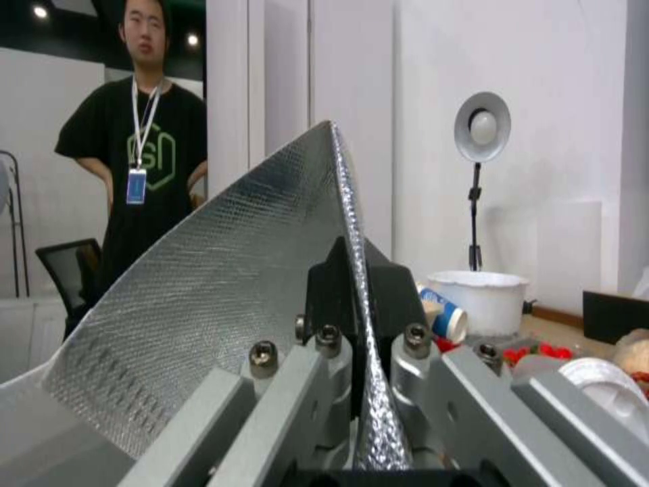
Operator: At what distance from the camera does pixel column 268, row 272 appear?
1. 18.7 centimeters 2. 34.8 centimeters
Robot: 1
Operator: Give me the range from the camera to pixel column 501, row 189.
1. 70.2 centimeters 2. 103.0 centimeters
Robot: 2
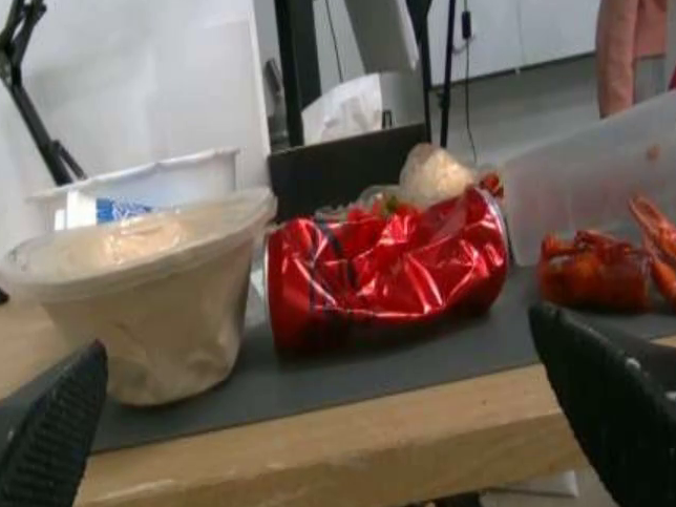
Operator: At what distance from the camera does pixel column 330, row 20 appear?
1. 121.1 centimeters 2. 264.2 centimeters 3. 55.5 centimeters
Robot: 2
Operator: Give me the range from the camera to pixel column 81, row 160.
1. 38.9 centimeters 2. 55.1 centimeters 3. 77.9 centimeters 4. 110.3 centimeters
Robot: 3
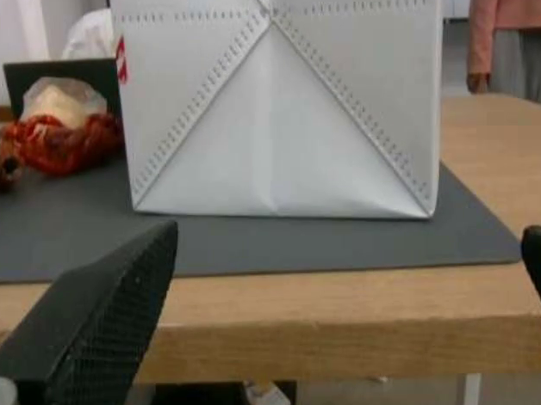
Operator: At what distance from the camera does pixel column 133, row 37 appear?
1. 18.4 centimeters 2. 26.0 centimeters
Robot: 2
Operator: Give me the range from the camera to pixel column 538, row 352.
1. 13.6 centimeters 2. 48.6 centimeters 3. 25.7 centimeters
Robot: 1
